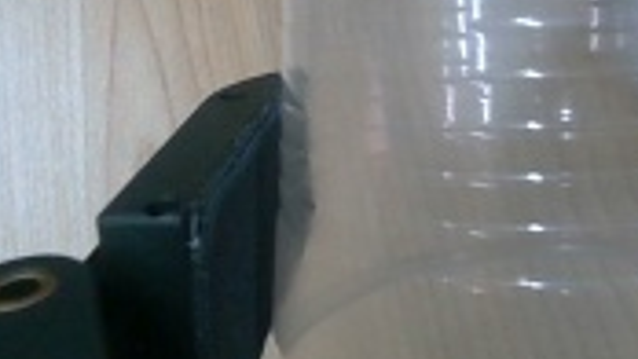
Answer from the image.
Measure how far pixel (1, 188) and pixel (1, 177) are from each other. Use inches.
0.1 in.

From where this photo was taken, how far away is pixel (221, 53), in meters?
0.223 m.

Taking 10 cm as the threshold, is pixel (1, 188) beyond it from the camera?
Yes.

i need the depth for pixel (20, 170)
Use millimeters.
214 mm.

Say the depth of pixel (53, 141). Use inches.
8.5 in.

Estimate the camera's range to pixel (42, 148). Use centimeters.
21.6 cm.

